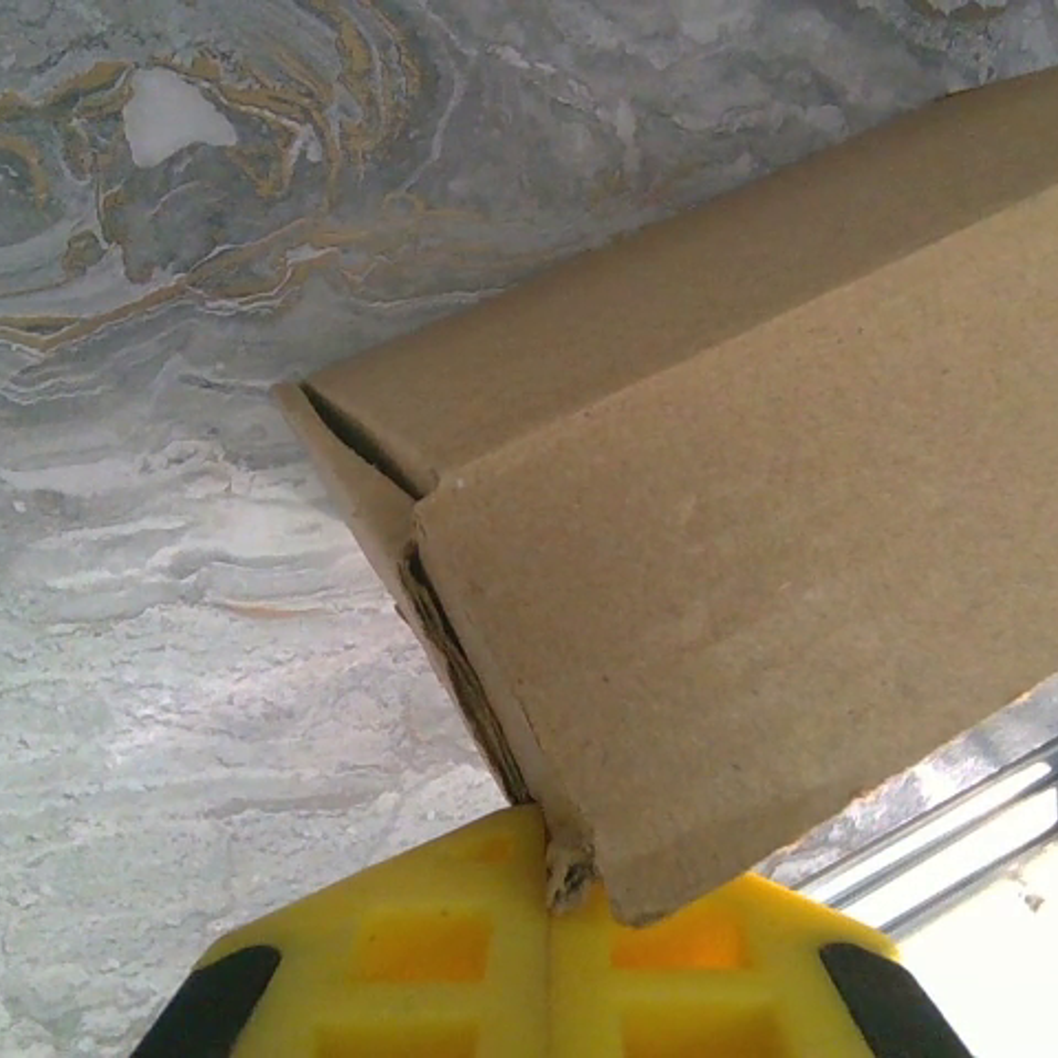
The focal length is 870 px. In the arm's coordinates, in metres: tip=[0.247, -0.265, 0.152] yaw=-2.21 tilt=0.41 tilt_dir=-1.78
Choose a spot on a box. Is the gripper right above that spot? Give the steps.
Box: pixel (728, 512)
Where the gripper would land: (341, 529)
Error right in the image ≈ 0.020 m
Error up in the image ≈ 0.037 m
Image right, in the arm's axes = (cos(yaw), sin(yaw)) = (cos(-2.21), sin(-2.21)) = (-0.597, -0.803)
Image up, in the arm's axes = (-sin(yaw), cos(yaw)) = (0.803, -0.597)
Move = error right × image right + error up × image up = 0.020 × (-0.597, -0.803) + 0.037 × (0.803, -0.597) = (0.018, -0.038) m
Goal = tip + move = (0.247, -0.265) + (0.018, -0.038) = (0.265, -0.303) m
Length of the move = √(0.018² + (-0.038)²) = 0.042 m
Lined up (within 0.02 m)? 0.042 ≥ 0.02, so no
